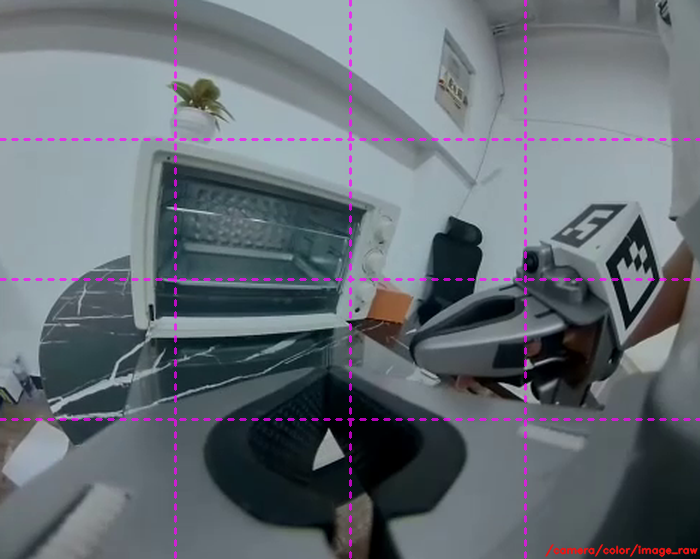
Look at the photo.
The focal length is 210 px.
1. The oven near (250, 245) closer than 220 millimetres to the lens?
no
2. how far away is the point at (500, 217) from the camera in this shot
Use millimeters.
1483 millimetres
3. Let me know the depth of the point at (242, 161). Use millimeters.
219 millimetres
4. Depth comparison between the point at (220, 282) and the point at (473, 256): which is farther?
the point at (473, 256)
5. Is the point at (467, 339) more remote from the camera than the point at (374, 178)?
no
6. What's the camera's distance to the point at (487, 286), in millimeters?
1582 millimetres
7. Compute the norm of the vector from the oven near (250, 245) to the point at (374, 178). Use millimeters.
808 millimetres
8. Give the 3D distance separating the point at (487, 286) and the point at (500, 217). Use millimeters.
556 millimetres
